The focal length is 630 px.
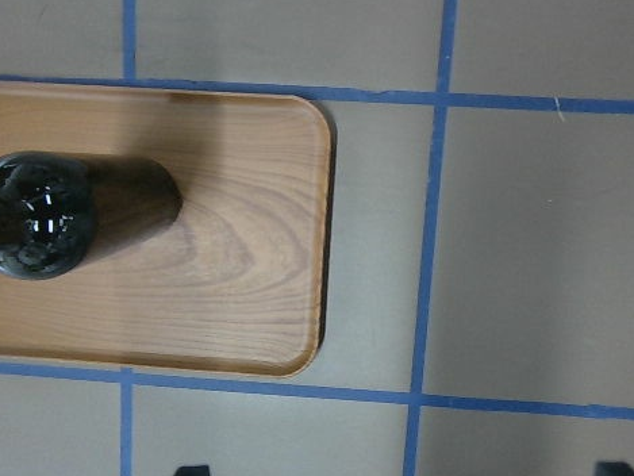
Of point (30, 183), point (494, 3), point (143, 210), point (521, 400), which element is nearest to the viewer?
point (30, 183)

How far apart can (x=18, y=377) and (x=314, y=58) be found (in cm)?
35.6

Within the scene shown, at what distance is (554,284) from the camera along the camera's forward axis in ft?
1.58

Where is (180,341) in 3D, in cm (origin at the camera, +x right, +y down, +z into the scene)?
(-11.1, 8.4, 51.4)

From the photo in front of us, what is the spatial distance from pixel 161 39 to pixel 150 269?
0.18 metres

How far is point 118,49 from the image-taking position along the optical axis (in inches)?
19.25

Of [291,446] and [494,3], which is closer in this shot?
[494,3]

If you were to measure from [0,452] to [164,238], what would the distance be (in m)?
0.24

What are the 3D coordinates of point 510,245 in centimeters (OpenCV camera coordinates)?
(15.1, 0.6, 48.1)

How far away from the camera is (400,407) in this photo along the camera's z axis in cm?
50.6

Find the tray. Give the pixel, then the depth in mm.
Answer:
[253, 280], 502 mm

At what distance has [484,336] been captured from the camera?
49.2 centimetres

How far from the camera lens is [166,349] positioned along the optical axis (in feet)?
1.69

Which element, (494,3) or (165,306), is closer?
(494,3)

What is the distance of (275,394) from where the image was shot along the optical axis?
51.4 centimetres

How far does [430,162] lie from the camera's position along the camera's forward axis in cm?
47.8

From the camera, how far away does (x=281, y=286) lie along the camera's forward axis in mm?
501
